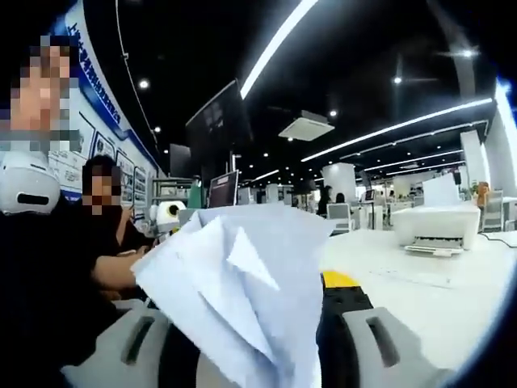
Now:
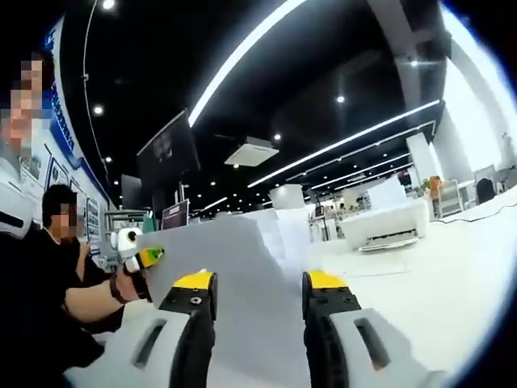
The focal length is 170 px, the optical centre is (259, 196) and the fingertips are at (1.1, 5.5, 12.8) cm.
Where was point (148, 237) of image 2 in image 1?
[189, 213]
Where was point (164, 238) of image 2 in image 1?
[203, 216]
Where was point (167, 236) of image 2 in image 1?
[206, 215]
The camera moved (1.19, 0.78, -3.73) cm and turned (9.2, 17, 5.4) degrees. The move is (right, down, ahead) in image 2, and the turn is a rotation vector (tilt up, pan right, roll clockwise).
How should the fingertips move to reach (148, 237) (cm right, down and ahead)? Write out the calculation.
Same point in image 1: (189, 213)
Lens distortion: too large to triangulate
Depth by eye ≈ 23.6 cm
Right of the camera ≈ -18.6 cm
Down from the camera ≈ 6.9 cm
From the fingertips = (right, down, depth) − fingertips = (-18.6, 6.9, 23.6) − (1.1, 5.5, 12.8) = (-19.7, 1.4, 10.8) cm
Would the fingertips close on that exact spot? no
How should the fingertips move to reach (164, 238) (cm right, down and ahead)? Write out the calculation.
Same point in image 1: (203, 216)
Lens distortion: too large to triangulate
Depth by eye ≈ 21.2 cm
Right of the camera ≈ -13.6 cm
Down from the camera ≈ 6.0 cm
From the fingertips = (right, down, depth) − fingertips = (-13.6, 6.0, 21.2) − (1.1, 5.5, 12.8) = (-14.7, 0.5, 8.4) cm
Would the fingertips close on that exact spot? no
